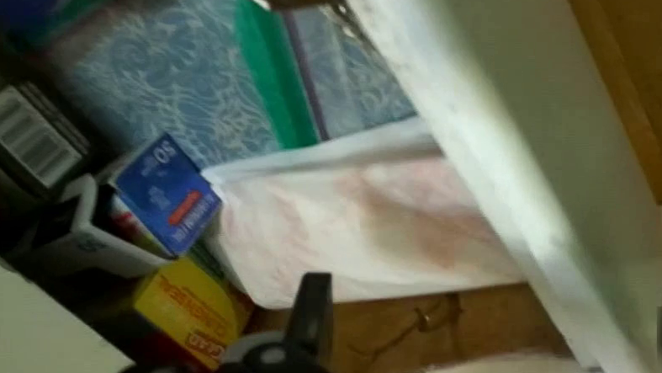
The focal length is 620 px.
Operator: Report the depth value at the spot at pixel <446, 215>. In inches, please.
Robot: 8.7
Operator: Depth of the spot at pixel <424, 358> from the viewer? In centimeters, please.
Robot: 22.2
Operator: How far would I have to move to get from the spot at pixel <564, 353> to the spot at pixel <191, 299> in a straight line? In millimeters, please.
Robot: 170
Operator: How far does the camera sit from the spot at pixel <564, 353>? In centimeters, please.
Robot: 18.3
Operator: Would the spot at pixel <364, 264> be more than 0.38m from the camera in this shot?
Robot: no
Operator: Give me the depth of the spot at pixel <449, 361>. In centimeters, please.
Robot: 21.2
